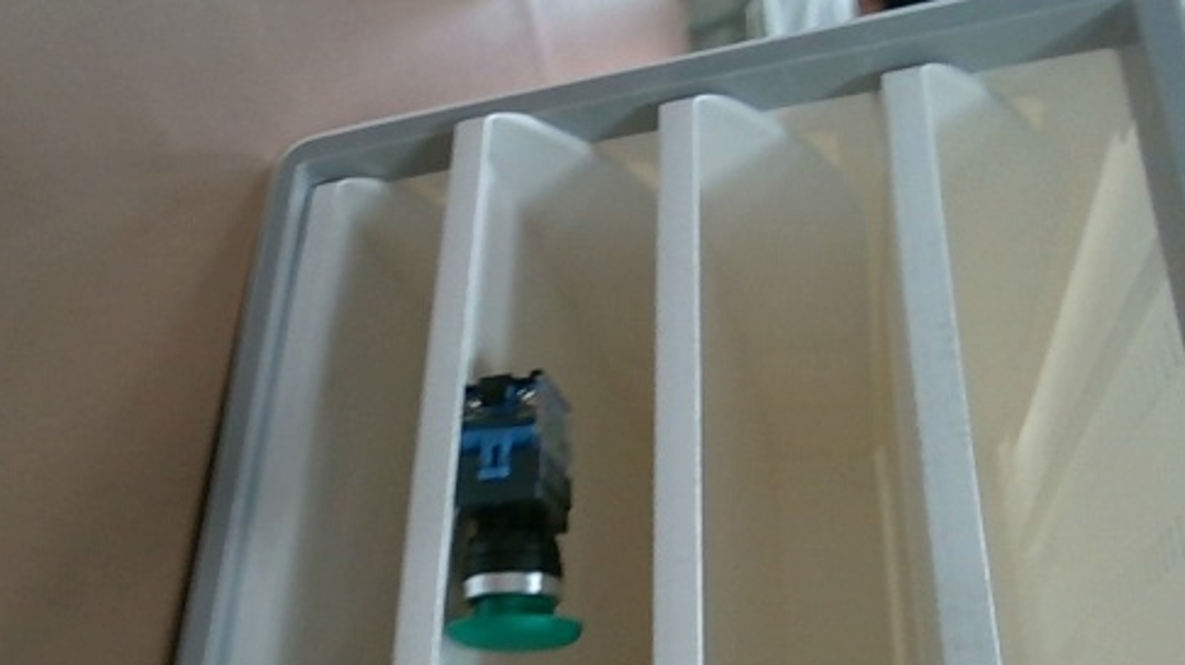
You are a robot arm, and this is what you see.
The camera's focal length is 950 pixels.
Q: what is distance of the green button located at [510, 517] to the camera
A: The green button located at [510, 517] sits about 27.2 centimeters away.
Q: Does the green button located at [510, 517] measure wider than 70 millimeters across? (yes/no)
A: No
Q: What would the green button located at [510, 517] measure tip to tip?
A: 8.0 centimeters or so.
